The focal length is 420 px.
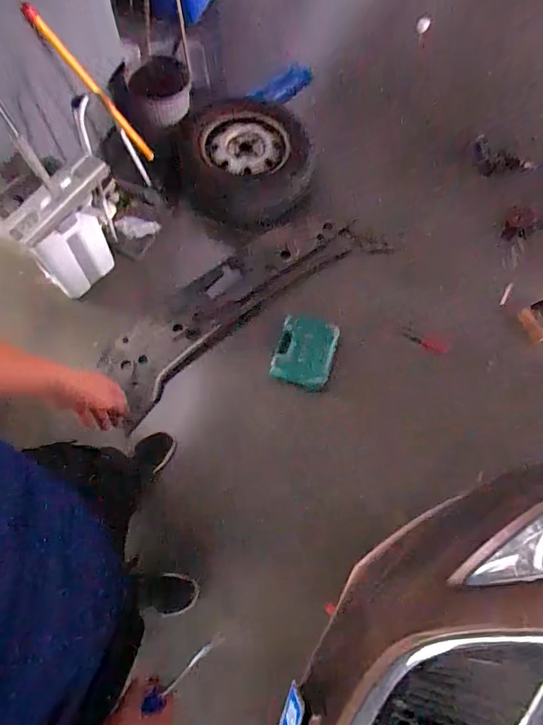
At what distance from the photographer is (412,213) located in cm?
168.8

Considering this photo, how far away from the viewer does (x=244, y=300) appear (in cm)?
167.6

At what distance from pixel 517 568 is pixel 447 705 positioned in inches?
8.73

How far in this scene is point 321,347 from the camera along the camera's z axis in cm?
150.4

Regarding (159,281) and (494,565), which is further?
(159,281)

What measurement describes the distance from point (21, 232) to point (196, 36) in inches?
45.05

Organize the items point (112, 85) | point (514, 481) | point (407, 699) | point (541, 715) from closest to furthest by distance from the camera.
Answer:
point (541, 715)
point (407, 699)
point (514, 481)
point (112, 85)

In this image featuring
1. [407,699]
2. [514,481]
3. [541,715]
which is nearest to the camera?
[541,715]

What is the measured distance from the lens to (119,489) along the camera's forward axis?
1320 mm

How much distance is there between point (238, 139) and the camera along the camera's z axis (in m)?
1.762

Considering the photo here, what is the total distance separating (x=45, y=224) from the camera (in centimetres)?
124.0

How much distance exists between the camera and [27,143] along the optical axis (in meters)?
1.161

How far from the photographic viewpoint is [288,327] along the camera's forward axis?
1.566 metres

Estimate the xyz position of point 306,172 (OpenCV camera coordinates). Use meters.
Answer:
(0.126, -0.745, 1.679)

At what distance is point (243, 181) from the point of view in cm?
175.6

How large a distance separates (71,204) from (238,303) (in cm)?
67.4

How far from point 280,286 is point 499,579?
1296 millimetres

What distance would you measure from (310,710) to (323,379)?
974mm

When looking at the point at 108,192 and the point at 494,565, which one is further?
the point at 108,192

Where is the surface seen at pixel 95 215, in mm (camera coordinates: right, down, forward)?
(-624, -514, 1446)

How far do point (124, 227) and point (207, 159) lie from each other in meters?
0.443

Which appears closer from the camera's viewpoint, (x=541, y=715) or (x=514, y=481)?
(x=541, y=715)

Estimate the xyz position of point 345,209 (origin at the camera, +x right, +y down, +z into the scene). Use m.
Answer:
(0.281, -0.610, 1.704)
